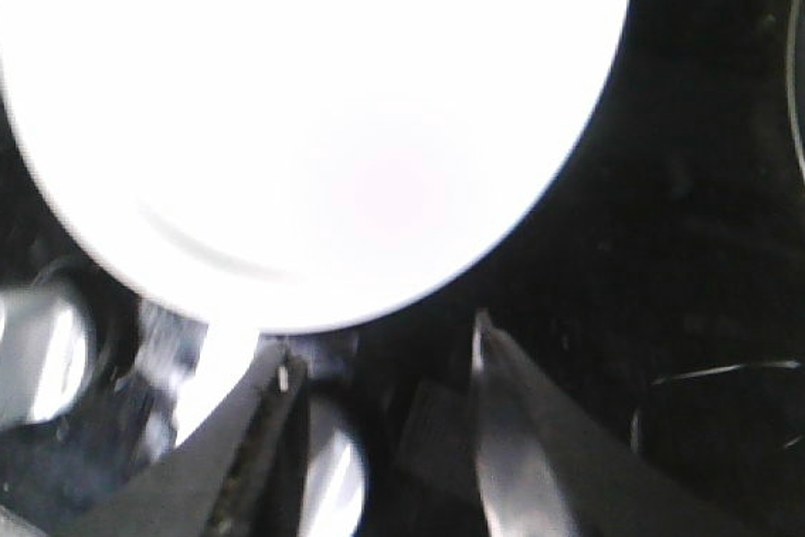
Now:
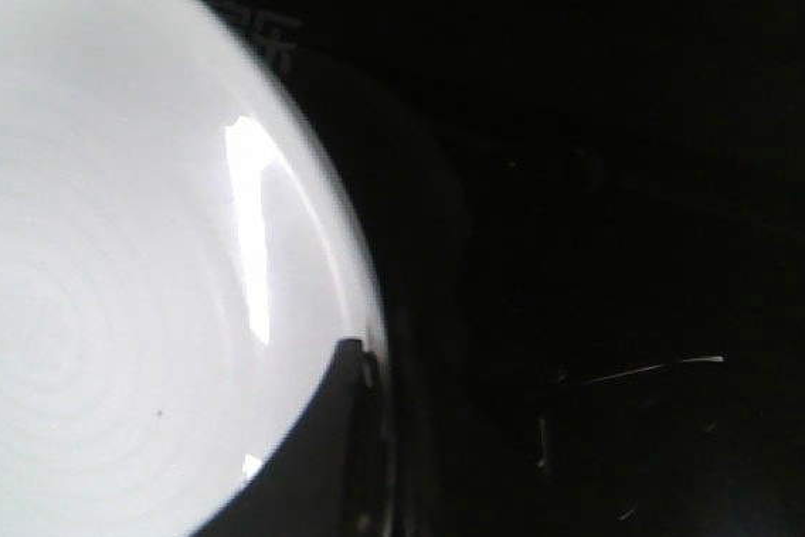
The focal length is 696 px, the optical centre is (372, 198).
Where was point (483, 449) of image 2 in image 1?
on the gripper
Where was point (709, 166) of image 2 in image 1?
[686, 364]
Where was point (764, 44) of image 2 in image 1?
[741, 252]
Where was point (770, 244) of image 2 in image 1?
[745, 445]
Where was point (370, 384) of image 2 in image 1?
on the gripper
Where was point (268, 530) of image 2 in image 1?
on the gripper
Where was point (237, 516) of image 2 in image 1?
on the gripper
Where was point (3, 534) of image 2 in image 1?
out of view
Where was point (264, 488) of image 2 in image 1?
on the gripper
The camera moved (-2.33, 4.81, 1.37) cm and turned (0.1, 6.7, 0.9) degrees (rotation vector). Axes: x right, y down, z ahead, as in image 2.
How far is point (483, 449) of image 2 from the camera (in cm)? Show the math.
Match in image 1: it moves with the camera, so can't triangulate
Depth ≈ 7.9 cm
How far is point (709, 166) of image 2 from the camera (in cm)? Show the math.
Match in image 1: (686, 364)
Lens distortion: small
With the camera's turn undone = (686, 364) rotated by (-0.1, -6.7, -0.9) degrees = (595, 354)
Disparity in y = 354 − 166 = 188 px
Pixels from centre = 354 − 198 = 156 px
Depth = (focal length × move down − pixels from centre × move ahead) ÷ disparity = (696 × 4.81 − 156 × 1.37) ÷ 188 = (3347.76 − 213.72) ÷ 188 = 3134.04 ÷ 188 = 16.7 cm
